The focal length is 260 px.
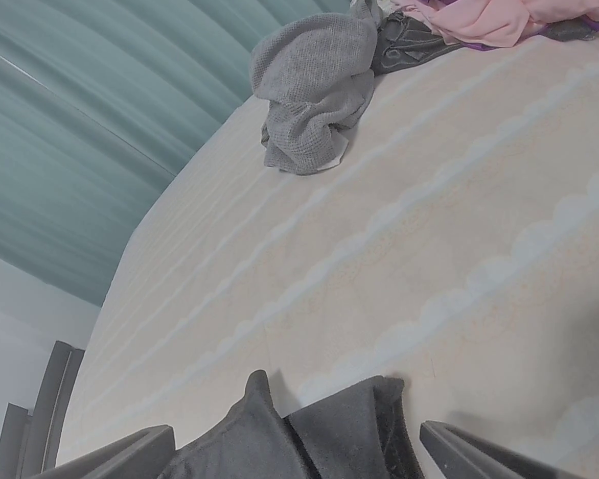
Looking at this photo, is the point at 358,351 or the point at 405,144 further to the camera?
the point at 405,144

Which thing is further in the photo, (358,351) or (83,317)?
(83,317)

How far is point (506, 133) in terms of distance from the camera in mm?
151

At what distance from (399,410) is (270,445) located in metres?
0.080

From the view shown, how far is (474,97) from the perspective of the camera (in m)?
0.191

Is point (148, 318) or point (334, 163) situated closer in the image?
point (334, 163)

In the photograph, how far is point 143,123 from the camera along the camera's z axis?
4.335 feet

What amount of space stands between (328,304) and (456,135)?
156 mm

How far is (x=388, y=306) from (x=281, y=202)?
0.593ft

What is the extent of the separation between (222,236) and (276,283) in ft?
0.559

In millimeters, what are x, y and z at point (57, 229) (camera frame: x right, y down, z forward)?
(-1838, -177, 1595)

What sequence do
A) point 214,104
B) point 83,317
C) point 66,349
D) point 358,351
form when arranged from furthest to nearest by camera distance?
point 83,317 > point 66,349 > point 214,104 > point 358,351

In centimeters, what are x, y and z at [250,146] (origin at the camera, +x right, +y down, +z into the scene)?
(-9.5, -18.8, 52.5)

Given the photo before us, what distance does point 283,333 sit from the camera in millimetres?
177

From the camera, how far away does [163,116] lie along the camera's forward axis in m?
1.322

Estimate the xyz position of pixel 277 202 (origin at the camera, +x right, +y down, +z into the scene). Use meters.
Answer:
(-0.024, -0.040, 0.295)

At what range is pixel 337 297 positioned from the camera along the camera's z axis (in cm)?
16.5

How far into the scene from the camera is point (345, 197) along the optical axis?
0.220 m

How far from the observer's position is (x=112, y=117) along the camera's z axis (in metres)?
1.256

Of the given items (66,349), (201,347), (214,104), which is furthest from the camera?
(66,349)

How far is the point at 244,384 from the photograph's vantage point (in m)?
0.171

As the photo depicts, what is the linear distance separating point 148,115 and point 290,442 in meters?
1.651

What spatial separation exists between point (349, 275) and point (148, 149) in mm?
1636
